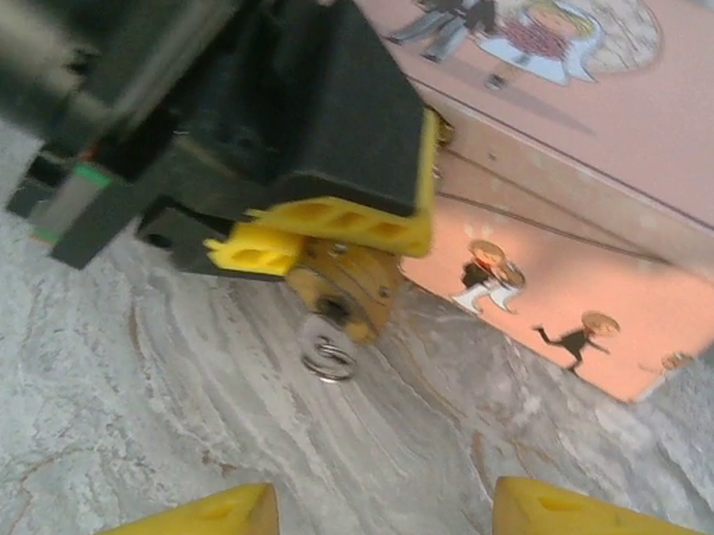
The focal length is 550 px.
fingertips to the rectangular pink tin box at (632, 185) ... 0.12 meters
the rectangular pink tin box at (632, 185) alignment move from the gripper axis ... right: 0.07 meters, up: 0.03 meters
